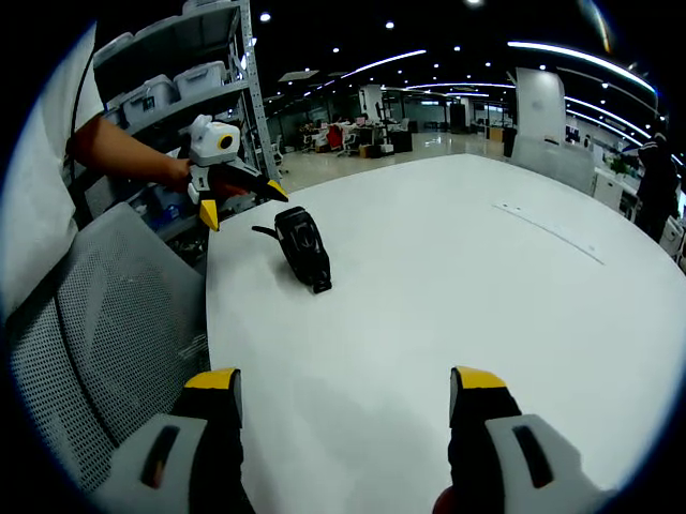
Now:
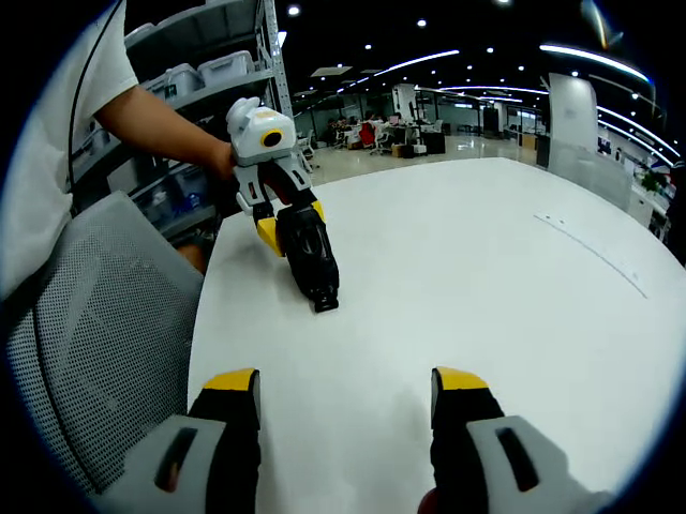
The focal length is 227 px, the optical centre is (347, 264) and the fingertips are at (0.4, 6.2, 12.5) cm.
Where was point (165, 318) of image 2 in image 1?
[176, 316]
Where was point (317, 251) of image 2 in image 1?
[313, 244]
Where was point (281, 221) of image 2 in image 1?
[279, 222]
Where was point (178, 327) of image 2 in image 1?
[190, 322]
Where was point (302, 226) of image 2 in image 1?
[299, 225]
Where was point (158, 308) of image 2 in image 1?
[168, 308]
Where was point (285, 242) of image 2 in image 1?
[285, 238]
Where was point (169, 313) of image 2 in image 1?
[179, 311]
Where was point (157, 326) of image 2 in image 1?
[169, 323]
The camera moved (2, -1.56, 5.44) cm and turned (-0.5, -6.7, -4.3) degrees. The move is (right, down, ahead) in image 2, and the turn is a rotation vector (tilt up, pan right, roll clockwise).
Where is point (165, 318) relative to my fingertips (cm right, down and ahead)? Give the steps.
Match in image 1: (176, 316)
Lens distortion: too large to triangulate
Depth ≈ 20.2 cm
Right of the camera ≈ -21.9 cm
Down from the camera ≈ 6.5 cm
Offset = (right, down, depth) − fingertips = (-21.9, 6.5, 20.2) − (0.4, 6.2, 12.5) = (-22.3, 0.3, 7.7) cm
Between the fingers? no
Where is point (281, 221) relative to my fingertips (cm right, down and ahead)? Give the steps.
Match in image 1: (279, 222)
Lens distortion: small
Without the rotation = (279, 222) rotated by (0.5, 6.7, 4.3) degrees = (310, 217)
Disparity in x = 310 − 281 = 29 px
Pixels from centre = 310 − 347 = -37 px
Depth = (focal length × move right − pixels from centre × move ahead) ÷ disparity = (227 × 2 − (-37) × 5.44) ÷ 29 = (454 − (-201.28)) ÷ 29 = 655.28 ÷ 29 = 22.6 cm
Right of the camera ≈ -6.9 cm
Down from the camera ≈ -4.5 cm
Offset = (right, down, depth) − fingertips = (-6.9, -4.5, 22.6) − (0.4, 6.2, 12.5) = (-7.3, -10.7, 10.1) cm
Between the fingers? no
